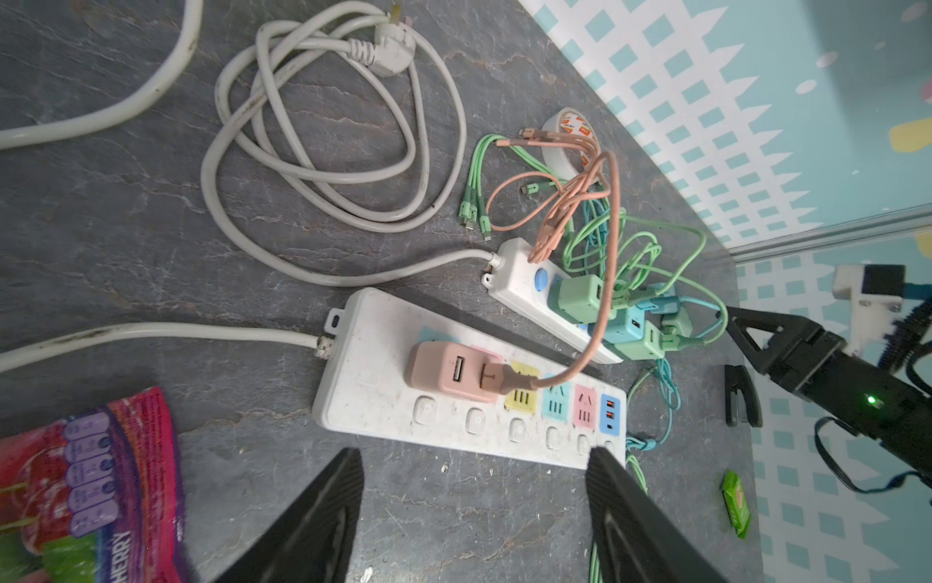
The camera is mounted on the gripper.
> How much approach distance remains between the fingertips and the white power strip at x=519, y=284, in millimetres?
Approx. 186 mm.
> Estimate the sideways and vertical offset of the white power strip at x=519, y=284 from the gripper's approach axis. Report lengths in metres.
0.043 m right, 0.039 m down.
